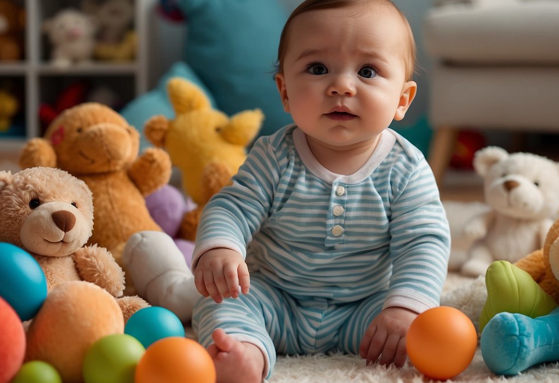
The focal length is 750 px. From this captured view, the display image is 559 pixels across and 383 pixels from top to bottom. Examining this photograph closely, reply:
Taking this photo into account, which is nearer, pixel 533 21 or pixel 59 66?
pixel 533 21

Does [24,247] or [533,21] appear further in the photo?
[533,21]

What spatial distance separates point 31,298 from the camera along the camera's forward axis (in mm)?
683

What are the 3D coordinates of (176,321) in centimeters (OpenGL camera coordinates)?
(-11, -13, -77)

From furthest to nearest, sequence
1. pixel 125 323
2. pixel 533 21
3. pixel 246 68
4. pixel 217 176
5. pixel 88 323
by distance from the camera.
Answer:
pixel 246 68, pixel 533 21, pixel 217 176, pixel 125 323, pixel 88 323

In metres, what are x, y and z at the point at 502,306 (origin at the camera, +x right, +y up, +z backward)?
(0.24, -0.13, -0.82)

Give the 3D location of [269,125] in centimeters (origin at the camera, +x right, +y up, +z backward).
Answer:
(-3, 23, -259)

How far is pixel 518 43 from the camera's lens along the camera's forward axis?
79.0 inches

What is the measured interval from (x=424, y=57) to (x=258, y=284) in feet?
7.35

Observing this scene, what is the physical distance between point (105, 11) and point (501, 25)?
1604 mm

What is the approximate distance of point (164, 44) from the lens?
3103 millimetres

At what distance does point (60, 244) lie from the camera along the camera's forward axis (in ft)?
2.69

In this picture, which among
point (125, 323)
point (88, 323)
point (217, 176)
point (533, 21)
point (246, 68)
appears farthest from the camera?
point (246, 68)

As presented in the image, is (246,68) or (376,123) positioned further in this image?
(246,68)

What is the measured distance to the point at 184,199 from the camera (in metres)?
1.34

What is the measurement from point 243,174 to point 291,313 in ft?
0.58

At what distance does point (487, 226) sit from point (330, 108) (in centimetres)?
59

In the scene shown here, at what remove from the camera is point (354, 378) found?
2.44 feet

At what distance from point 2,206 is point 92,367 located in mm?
262

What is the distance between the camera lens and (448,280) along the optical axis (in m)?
1.20

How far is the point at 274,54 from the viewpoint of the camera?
2.67 meters

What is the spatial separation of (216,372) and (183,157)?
732mm

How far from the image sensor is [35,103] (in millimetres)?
2938
